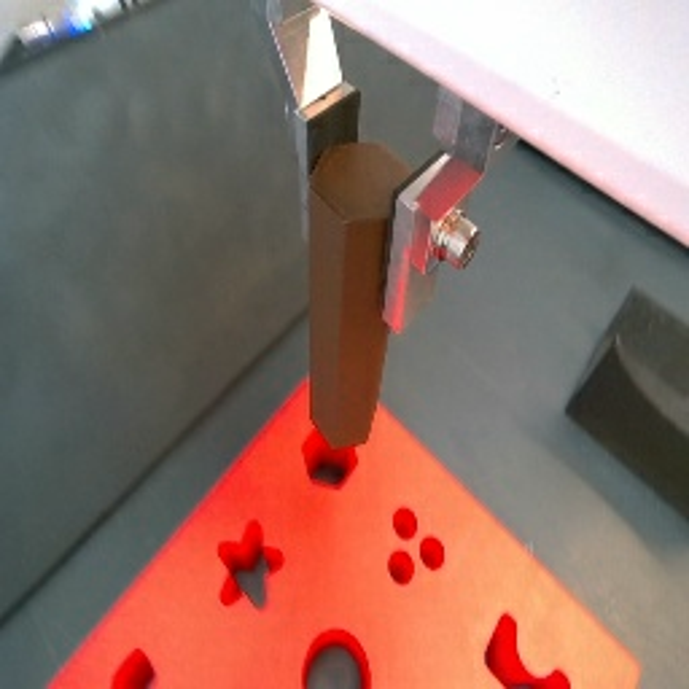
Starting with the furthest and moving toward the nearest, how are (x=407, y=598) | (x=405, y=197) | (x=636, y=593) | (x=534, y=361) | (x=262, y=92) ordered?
(x=534, y=361)
(x=262, y=92)
(x=636, y=593)
(x=407, y=598)
(x=405, y=197)

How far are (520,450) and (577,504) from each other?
0.159ft

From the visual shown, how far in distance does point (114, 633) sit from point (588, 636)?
0.849 ft

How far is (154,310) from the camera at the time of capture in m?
0.309

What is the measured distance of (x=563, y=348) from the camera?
380 mm

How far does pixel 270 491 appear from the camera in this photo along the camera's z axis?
0.262 metres

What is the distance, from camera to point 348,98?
0.134m

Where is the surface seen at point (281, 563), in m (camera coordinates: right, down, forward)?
(-0.033, 0.098, 0.253)

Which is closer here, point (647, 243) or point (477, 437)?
point (477, 437)

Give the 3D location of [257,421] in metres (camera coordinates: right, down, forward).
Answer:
(-0.064, 0.044, 0.338)

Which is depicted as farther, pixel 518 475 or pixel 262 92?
pixel 262 92

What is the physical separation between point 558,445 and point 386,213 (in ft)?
0.934

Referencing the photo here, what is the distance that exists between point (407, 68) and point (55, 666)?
0.473 m

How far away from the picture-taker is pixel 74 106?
27.4cm

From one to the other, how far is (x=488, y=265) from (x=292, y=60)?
0.345 metres

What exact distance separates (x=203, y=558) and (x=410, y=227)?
0.659 ft

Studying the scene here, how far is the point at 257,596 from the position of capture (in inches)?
10.99

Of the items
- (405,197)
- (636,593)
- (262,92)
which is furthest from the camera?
(262,92)

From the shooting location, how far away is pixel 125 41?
290 mm

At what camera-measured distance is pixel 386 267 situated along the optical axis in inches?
5.14

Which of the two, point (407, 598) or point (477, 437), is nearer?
point (407, 598)

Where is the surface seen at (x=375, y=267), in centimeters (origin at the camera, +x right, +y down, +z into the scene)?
(1.2, -1.9, 13.1)

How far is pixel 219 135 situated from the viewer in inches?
12.98
